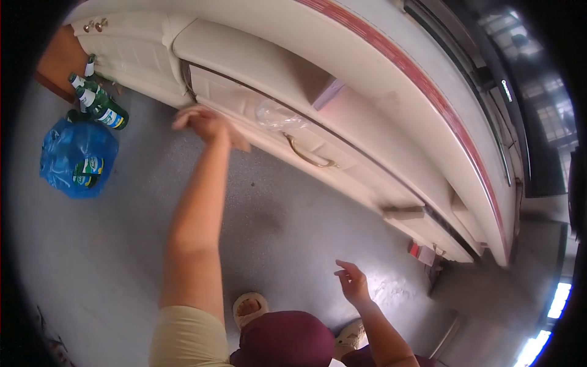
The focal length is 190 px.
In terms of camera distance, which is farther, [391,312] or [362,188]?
[391,312]

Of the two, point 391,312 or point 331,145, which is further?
point 391,312

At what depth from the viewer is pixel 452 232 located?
15.38 inches

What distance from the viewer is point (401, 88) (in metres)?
0.114

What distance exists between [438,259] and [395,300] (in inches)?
14.06

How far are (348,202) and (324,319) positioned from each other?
0.439 metres

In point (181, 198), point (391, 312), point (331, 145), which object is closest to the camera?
point (181, 198)

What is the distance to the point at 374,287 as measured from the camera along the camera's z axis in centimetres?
65.1

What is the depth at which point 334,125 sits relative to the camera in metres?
0.256

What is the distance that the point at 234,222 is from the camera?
1.653ft

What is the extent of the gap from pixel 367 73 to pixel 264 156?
0.428 m

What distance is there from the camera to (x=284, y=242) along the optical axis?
543 mm

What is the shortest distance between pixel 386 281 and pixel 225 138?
78.3 cm

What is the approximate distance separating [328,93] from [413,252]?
30.66 inches

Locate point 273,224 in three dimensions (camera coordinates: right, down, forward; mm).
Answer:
(-65, 89, 535)

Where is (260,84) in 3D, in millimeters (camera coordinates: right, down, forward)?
(-50, -150, 224)

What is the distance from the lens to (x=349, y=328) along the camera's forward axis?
666 millimetres

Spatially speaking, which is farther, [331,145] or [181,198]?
[331,145]

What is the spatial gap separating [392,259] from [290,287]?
43.9 cm

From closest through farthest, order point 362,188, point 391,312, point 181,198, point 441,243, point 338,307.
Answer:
point 181,198, point 362,188, point 441,243, point 338,307, point 391,312

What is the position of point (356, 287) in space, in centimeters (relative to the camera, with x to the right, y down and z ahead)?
(13.9, 21.6, 38.3)

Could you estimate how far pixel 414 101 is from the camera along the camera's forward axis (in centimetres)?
12.0

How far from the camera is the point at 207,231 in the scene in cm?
25.7
